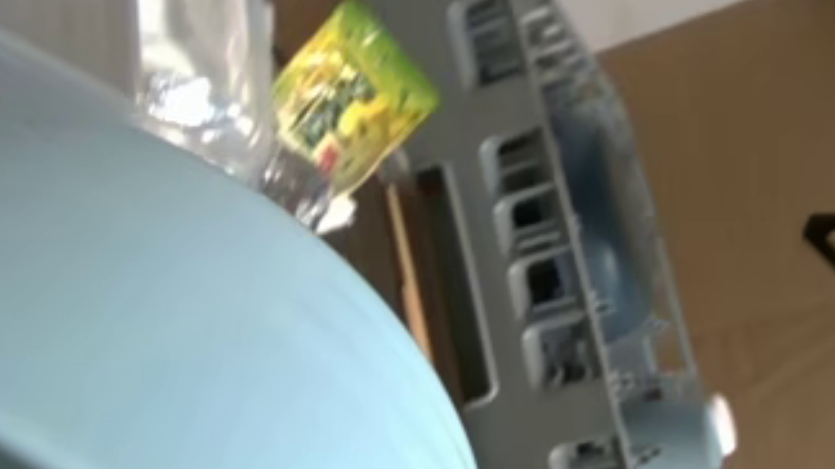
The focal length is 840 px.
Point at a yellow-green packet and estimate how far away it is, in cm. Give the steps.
Position in the image: (354, 91)
Edges: (302, 52), (395, 145)
Span in pixels = sqrt((395 - 302)^2 + (145 - 52)^2) = 132 px
True span: about 5.2 cm
Distance = focal length * true span / span in pixels = 840 * 5.2 / 132 = 33.1 cm
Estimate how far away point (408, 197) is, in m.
0.513
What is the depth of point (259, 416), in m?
0.067
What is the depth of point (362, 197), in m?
0.467
